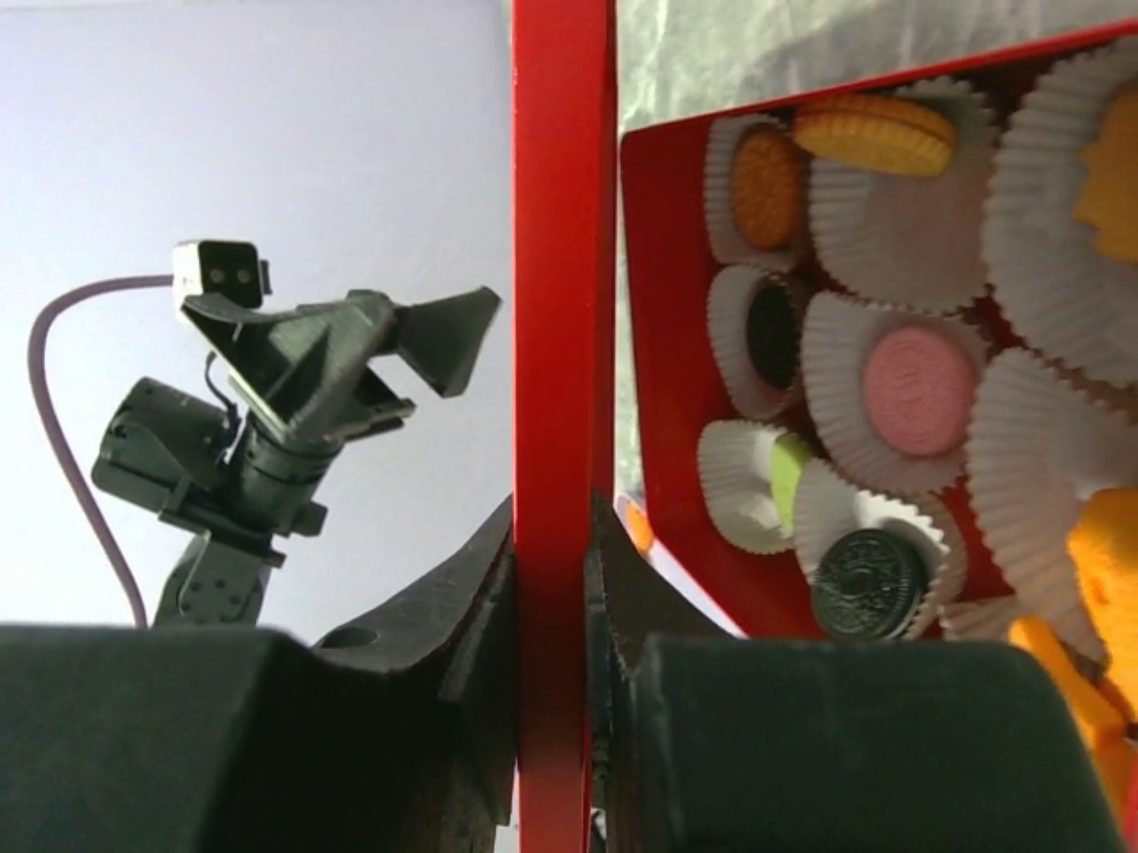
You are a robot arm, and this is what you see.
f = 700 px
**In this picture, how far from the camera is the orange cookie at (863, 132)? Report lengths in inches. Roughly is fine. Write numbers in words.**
eight inches

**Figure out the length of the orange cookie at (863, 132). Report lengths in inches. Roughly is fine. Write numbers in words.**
two inches

